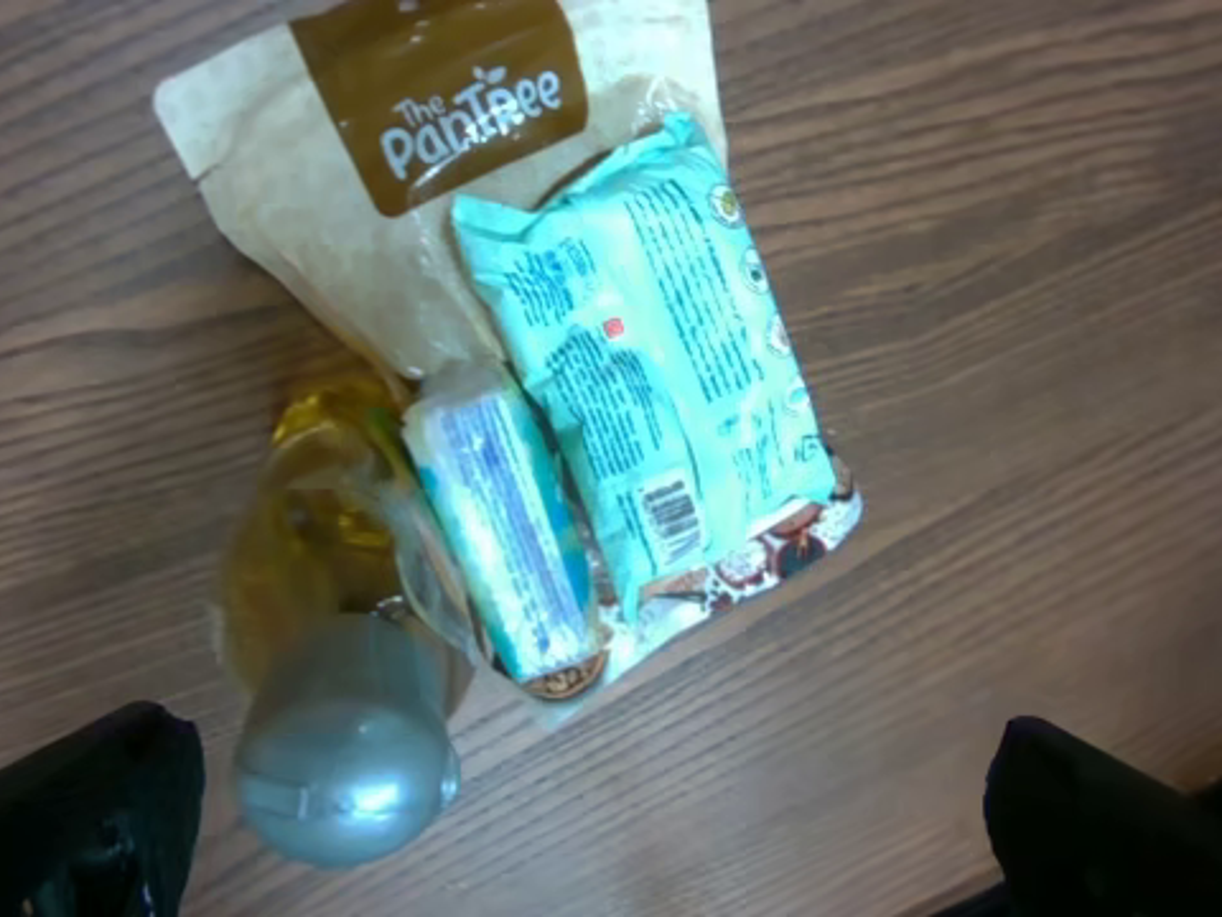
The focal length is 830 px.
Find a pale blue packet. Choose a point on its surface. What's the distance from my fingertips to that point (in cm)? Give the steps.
Where the fingertips would meet: at (577, 753), depth ≈ 9.5 cm
Pale blue packet: at (619, 278), depth ≈ 22.5 cm
Ahead = object depth - fingertip depth = 22.5 - 9.5 = 13.0 cm
Right of the fingertips ≈ 1.0 cm
Down from the fingertips ≈ -8.3 cm
Total distance = √(ahead² + right² + down²) = √(13.0² + 1.0² + (-8.3)²) = 15.5 cm
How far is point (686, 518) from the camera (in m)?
0.235
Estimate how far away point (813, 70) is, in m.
0.271
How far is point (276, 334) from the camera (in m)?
0.254
